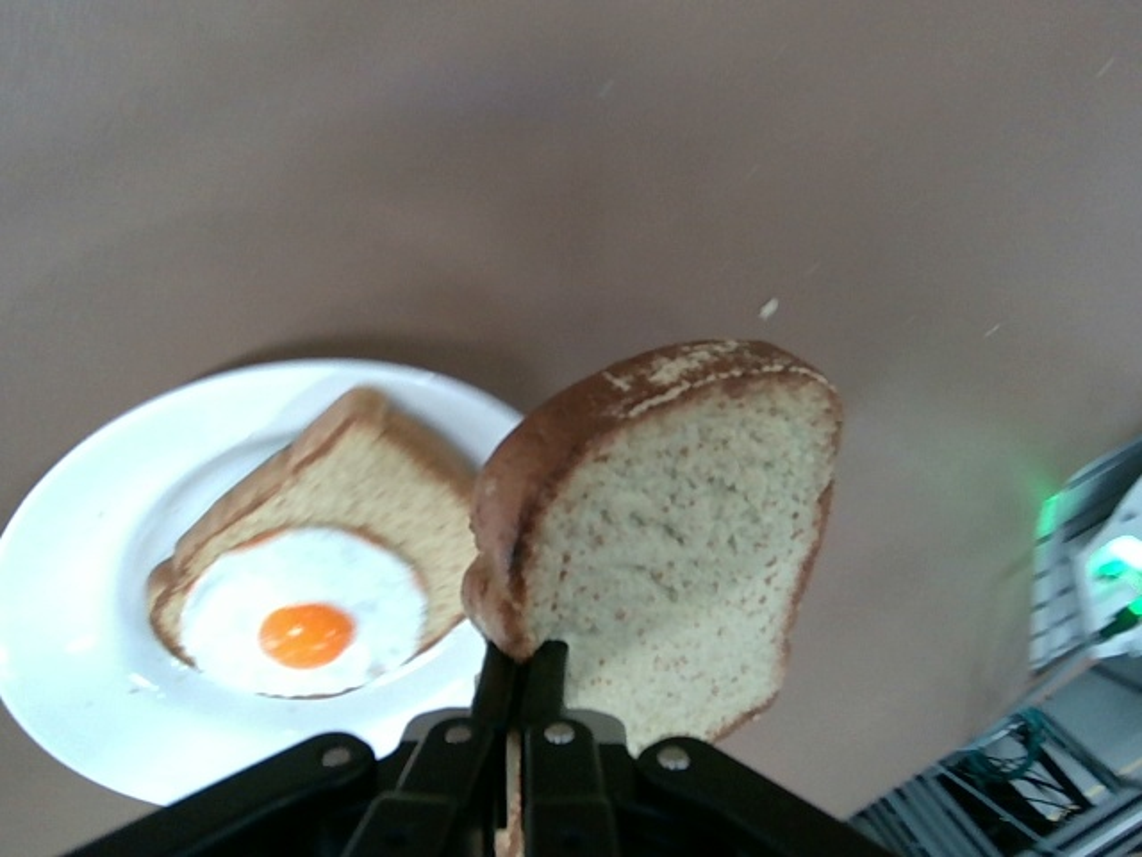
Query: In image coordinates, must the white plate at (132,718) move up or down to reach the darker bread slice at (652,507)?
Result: Up
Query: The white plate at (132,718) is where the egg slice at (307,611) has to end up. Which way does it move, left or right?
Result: Left
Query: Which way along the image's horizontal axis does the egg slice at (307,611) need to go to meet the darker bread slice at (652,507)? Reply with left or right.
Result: Right
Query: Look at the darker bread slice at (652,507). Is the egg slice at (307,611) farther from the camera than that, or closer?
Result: Farther
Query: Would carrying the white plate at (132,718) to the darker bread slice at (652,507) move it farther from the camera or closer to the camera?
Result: Closer
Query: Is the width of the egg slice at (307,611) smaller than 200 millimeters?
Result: Yep
